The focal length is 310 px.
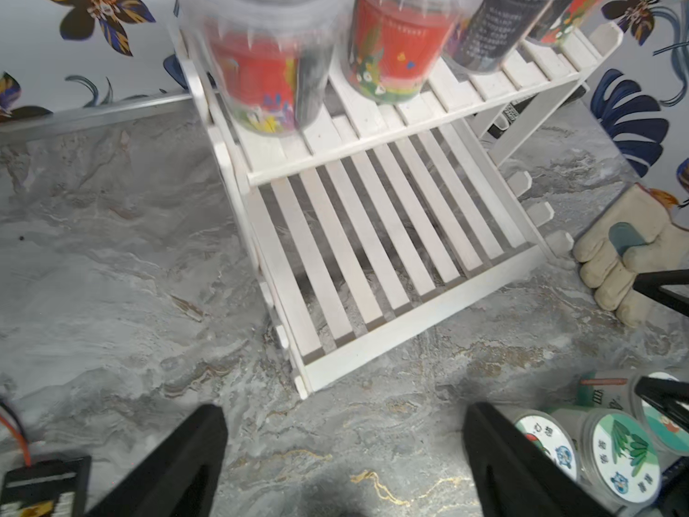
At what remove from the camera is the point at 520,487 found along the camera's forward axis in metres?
0.071

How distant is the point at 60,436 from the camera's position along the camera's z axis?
1.094 ft

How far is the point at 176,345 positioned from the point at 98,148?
0.957 feet

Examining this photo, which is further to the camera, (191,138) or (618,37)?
(191,138)

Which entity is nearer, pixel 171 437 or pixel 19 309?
pixel 171 437

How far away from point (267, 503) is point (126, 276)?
0.299 metres

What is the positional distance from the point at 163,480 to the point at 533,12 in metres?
0.242

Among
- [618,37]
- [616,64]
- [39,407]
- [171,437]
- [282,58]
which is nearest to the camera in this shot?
[171,437]

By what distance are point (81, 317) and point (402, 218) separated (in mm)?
415

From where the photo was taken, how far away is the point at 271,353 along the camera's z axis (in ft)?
1.286

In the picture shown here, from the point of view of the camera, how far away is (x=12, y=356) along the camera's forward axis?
34.8 cm

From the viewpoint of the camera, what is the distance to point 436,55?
158mm

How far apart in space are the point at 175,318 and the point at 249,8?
0.367 m

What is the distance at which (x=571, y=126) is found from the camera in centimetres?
60.9

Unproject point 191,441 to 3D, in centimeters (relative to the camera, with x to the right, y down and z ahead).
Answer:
(-3.8, 4.3, 7.9)

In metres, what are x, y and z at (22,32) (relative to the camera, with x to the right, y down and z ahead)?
(-0.391, -0.257, 0.368)

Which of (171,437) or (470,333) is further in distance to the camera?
(470,333)

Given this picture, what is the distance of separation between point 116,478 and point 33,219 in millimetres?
311

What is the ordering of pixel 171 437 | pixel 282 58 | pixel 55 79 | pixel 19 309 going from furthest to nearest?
1. pixel 55 79
2. pixel 19 309
3. pixel 282 58
4. pixel 171 437

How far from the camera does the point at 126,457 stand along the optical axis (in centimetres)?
33.7

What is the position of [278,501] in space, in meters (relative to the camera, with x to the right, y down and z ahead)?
(-0.071, 0.245, 0.347)

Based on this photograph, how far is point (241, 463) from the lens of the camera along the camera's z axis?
1.155 ft

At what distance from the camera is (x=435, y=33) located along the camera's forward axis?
140mm
